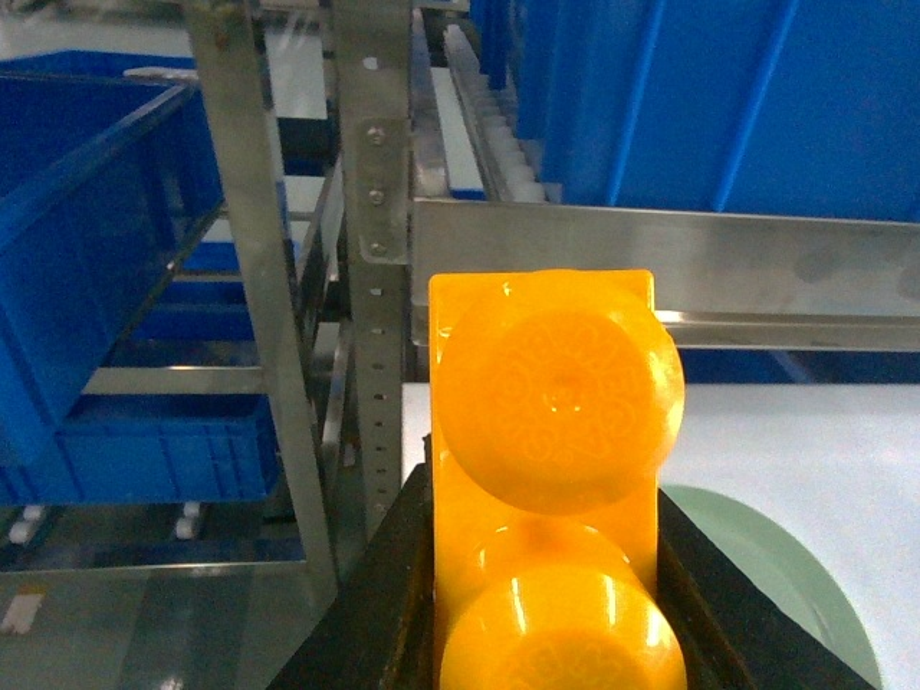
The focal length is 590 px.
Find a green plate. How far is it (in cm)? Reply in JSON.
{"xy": [768, 554], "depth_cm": 37.2}
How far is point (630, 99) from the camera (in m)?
0.30
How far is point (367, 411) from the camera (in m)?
0.65
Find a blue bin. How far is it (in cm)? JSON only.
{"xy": [109, 178], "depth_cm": 51.3}
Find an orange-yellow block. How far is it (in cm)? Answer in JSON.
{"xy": [557, 377], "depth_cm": 6.5}
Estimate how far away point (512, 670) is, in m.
0.06
